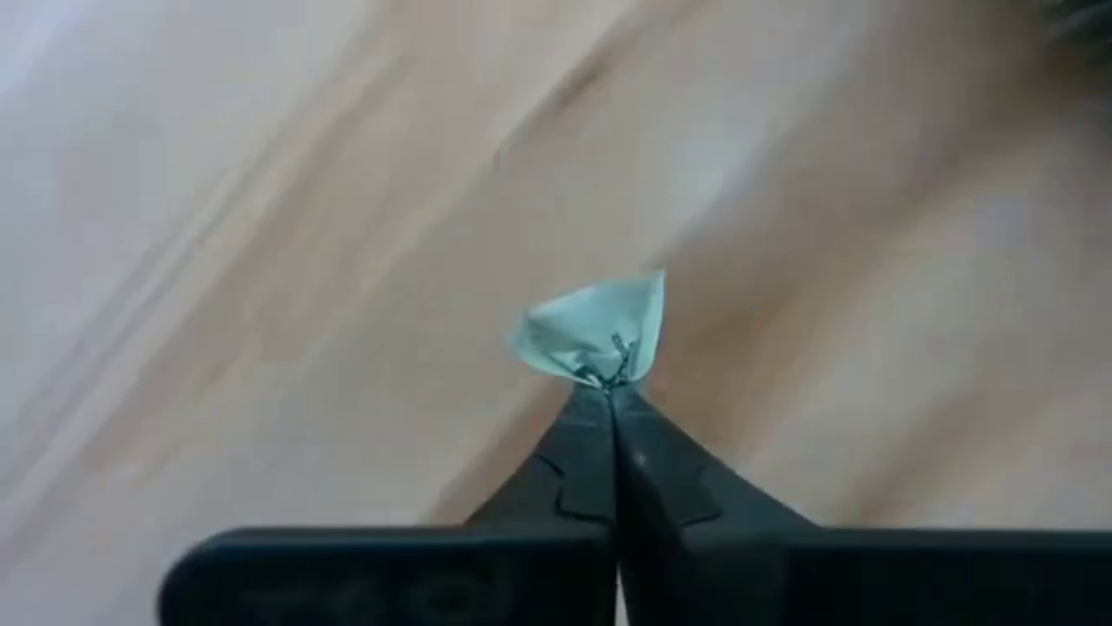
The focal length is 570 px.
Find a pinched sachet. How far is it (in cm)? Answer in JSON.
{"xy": [598, 331], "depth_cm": 12.6}
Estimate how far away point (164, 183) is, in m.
0.12
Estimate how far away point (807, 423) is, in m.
0.13
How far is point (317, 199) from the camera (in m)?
0.13
